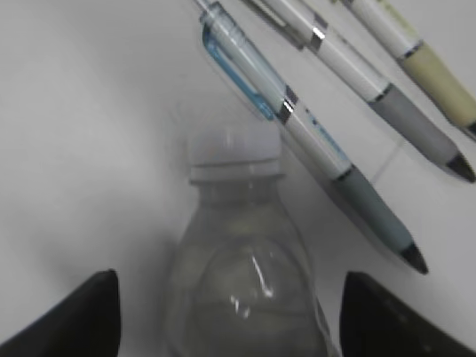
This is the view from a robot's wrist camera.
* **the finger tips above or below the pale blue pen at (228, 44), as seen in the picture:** below
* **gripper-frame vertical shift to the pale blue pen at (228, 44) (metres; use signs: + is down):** -0.07
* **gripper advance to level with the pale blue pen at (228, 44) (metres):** 0.09
